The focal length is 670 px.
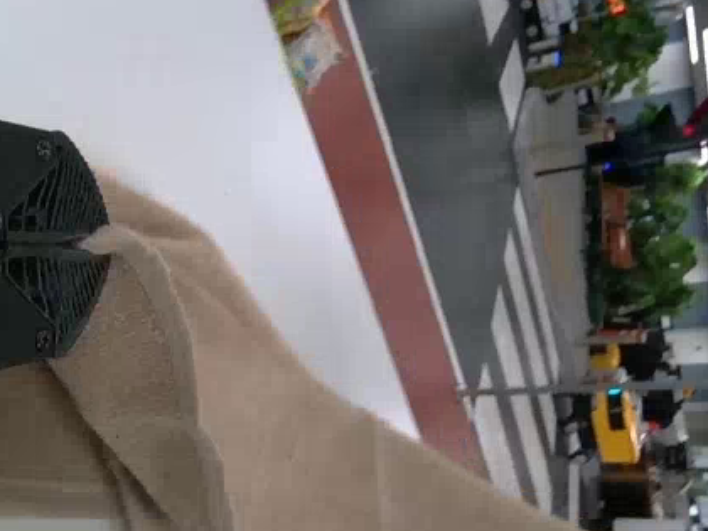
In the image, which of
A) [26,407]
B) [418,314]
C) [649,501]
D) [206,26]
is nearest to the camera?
[26,407]

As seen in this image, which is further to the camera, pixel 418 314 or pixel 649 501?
pixel 649 501

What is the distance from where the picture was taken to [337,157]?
2.68 metres

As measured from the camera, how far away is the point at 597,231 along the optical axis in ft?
37.43

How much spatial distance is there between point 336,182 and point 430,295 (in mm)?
1193

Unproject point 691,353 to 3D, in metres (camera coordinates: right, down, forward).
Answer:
(5.771, 1.493, 11.511)

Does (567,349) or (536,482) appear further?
(567,349)

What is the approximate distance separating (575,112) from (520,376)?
5797 mm

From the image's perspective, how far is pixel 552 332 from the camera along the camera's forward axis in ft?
23.79

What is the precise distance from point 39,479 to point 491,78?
633.9 cm

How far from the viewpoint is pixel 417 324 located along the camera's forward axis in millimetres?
3333

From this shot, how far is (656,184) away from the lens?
12.24m

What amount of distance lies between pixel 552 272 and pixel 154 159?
747.4 cm

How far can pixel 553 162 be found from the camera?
723.4 cm

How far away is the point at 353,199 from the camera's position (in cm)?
277.5

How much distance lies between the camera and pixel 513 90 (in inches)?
286.85

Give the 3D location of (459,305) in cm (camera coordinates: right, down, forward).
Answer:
(64.0, 24.4, 408.0)

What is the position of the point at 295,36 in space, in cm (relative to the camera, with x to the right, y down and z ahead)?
(-17.6, -69.6, 197.9)

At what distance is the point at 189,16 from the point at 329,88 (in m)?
2.31

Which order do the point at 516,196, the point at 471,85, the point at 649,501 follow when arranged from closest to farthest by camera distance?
the point at 471,85
the point at 516,196
the point at 649,501

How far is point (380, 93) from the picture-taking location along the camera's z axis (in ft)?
10.74

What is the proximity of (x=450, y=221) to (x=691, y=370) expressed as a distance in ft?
30.26

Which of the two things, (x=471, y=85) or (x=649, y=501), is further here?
(x=649, y=501)
